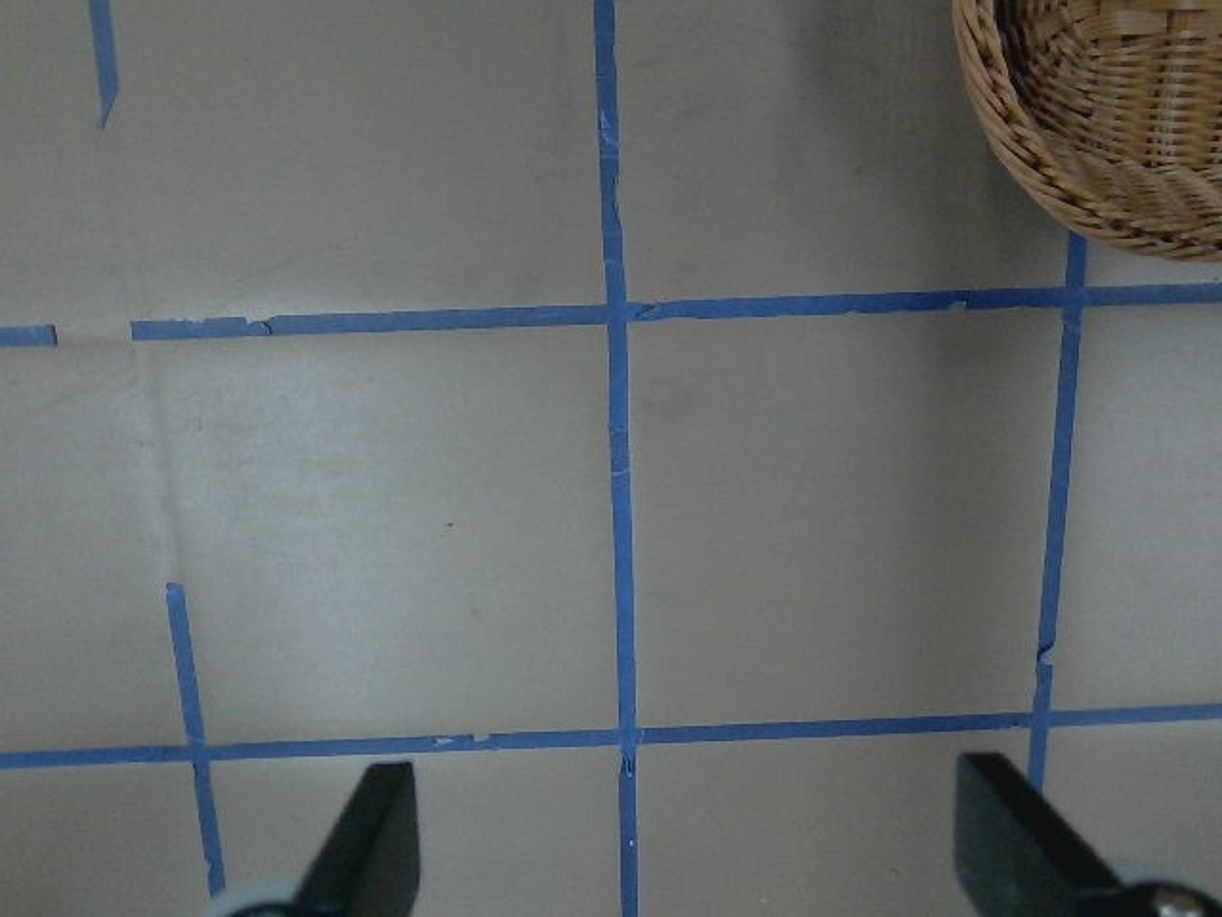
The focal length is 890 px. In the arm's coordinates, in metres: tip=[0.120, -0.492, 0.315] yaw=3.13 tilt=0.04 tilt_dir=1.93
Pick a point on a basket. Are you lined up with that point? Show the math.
Basket: pixel (1096, 94)
Where the gripper would land: (631, 481)
Error right in the image ~ 0.226 m
Error up in the image ~ 0.188 m
Image right, in the arm's axes = (cos(yaw), sin(yaw)) = (cos(3.13), sin(3.13)) = (-1.000, 0.012)
Image up, in the arm's axes = (-sin(yaw), cos(yaw)) = (-0.012, -1.000)
Move = error right * image right + error up * image up = 0.226 * (-1.000, 0.012) + 0.188 * (-0.012, -1.000) = (-0.228, -0.185) m
New position = tip + move = (0.120, -0.492) + (-0.228, -0.185) = (-0.108, -0.677) m
Length of the move = sqrt((-0.228)**2 + (-0.185)**2) = 0.294 m
Lined up (within 0.02 m)? 0.294 >= 0.02, so no
